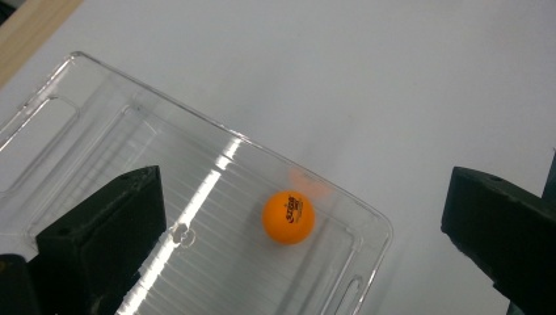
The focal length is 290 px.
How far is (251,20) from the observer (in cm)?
31.1

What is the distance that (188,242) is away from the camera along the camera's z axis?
9.55 inches

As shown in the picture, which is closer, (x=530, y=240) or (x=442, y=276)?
(x=530, y=240)

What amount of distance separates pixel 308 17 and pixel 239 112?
0.13 meters

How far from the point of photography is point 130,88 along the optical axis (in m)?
0.29

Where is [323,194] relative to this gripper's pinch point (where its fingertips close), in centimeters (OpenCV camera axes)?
(3.0, 2.5, 13.6)

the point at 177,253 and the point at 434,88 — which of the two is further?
the point at 434,88

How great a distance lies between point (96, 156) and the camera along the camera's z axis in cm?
27.1

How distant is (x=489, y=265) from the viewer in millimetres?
74

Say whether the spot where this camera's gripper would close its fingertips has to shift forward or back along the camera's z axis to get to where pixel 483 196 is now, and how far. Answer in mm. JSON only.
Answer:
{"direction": "back", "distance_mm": 39}

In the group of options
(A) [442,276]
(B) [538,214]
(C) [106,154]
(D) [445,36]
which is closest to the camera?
(B) [538,214]

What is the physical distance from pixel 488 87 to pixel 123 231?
326mm

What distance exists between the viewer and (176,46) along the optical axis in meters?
0.31

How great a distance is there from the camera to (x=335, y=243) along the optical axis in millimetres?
236

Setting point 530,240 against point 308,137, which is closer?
point 530,240

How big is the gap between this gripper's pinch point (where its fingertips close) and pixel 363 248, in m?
0.15

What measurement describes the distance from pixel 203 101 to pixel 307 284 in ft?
0.63

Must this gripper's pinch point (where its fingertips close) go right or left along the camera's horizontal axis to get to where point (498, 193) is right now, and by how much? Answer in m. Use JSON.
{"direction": "right", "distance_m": 0.046}

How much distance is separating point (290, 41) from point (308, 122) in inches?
3.76

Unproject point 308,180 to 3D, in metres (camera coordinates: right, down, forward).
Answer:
(0.027, 0.020, 0.254)

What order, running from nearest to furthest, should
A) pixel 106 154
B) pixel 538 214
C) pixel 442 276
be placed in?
pixel 538 214
pixel 442 276
pixel 106 154

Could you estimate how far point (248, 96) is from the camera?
283mm

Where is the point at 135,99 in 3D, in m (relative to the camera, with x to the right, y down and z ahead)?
(-0.145, -0.060, 0.289)

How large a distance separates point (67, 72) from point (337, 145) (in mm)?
294

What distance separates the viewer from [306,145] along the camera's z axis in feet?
0.87

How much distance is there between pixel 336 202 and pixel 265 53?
169 millimetres

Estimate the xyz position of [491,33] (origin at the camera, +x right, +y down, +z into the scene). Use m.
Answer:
(0.218, -0.127, 0.289)
